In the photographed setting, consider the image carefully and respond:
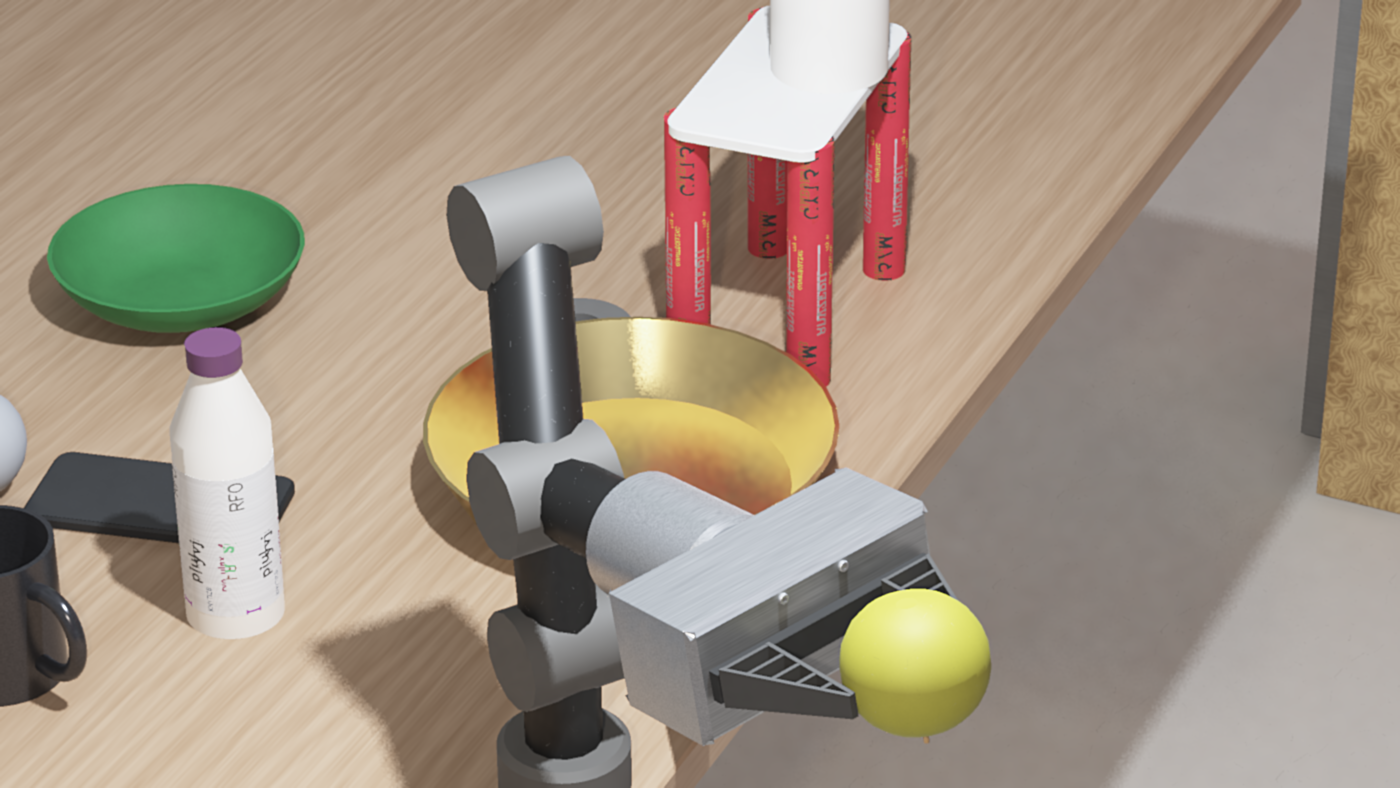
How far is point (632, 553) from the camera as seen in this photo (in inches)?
68.50

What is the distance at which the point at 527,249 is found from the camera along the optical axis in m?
1.851

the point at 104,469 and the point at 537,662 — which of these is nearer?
the point at 537,662

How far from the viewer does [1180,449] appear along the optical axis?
12.383 feet

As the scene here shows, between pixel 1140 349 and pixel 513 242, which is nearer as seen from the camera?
pixel 513 242

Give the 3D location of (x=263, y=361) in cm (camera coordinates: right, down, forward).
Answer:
(-26.8, -2.0, 239.3)

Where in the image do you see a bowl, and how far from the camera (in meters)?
(176,256), 2.492 meters

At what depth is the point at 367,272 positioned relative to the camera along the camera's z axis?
2.483 m

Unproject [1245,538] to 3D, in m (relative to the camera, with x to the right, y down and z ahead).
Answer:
(0.509, 0.135, 3.645)

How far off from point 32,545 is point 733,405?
1.457 feet

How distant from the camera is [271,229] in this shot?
8.139ft

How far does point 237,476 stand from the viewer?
209.3 cm

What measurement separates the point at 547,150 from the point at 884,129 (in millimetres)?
298

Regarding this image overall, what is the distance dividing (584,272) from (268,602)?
42.0 centimetres

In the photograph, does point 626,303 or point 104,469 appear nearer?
point 104,469

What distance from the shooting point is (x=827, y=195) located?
229.3cm

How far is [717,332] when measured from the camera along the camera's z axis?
233.6cm

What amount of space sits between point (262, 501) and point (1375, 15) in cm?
160.3
